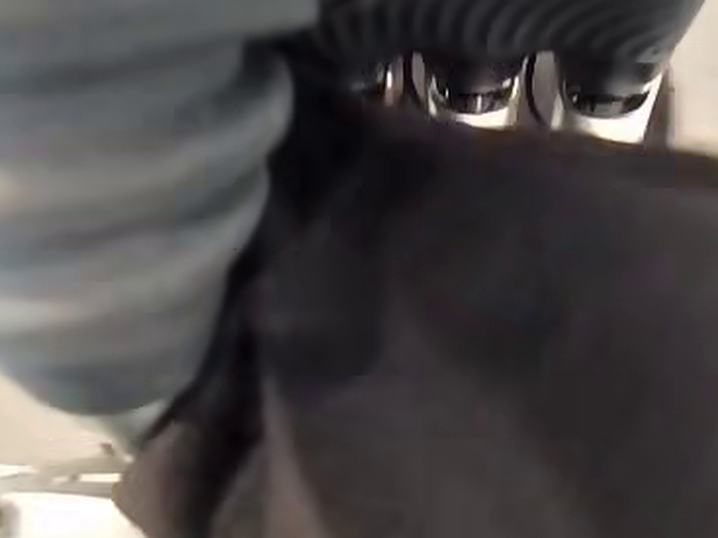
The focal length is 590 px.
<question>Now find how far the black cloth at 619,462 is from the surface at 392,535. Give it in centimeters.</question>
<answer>4.1 centimeters</answer>
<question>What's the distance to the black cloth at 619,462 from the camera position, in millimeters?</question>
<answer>86 millimeters</answer>
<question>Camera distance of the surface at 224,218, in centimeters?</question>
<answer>6.4 centimeters</answer>
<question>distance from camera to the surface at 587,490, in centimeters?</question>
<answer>8.3 centimeters</answer>
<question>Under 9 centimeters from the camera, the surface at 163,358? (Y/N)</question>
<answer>Y</answer>
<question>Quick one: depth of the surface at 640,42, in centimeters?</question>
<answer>8.1 centimeters</answer>
